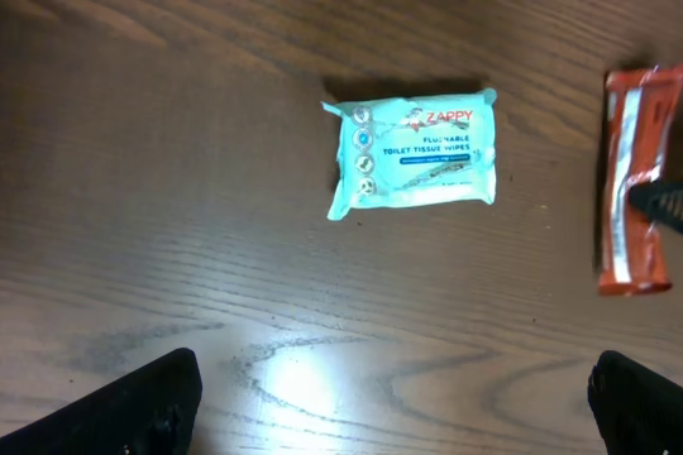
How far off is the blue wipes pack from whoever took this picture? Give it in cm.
27.5
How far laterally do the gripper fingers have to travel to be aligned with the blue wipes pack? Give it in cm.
1.7 right
